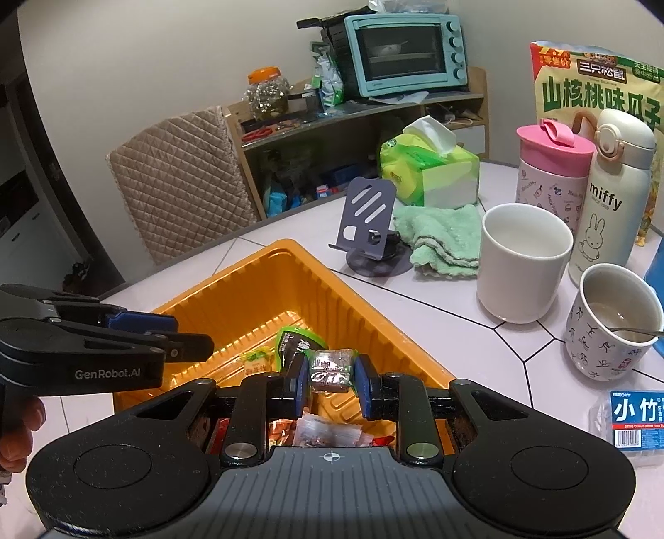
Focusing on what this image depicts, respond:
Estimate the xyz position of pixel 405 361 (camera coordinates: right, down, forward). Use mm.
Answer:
(46, 46, 184)

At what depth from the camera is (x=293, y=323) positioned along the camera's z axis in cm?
31.2

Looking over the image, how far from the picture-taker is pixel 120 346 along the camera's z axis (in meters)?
0.121

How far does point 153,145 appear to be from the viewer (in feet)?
2.668

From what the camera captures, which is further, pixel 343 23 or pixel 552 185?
pixel 343 23

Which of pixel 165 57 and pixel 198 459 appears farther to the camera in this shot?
pixel 165 57

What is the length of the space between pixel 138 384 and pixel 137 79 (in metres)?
1.239

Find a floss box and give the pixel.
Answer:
(635,414)

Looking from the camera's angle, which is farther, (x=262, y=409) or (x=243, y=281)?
(x=243, y=281)

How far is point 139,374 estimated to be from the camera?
12.8 cm

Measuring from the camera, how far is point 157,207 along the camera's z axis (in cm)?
91.5

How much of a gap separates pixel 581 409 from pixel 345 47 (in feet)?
3.473

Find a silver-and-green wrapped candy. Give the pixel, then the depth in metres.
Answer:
(330, 368), 0.132 metres

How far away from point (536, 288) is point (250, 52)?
3.947 feet

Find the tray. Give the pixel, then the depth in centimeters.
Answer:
[265,285], 30.8 centimeters

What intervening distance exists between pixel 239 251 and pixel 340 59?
0.824 meters

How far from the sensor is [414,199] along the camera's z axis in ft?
1.292

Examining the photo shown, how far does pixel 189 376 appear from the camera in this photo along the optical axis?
11.15 inches

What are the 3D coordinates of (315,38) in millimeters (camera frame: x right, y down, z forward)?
(-57, -959, 914)

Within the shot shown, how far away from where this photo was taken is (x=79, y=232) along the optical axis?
7.444ft
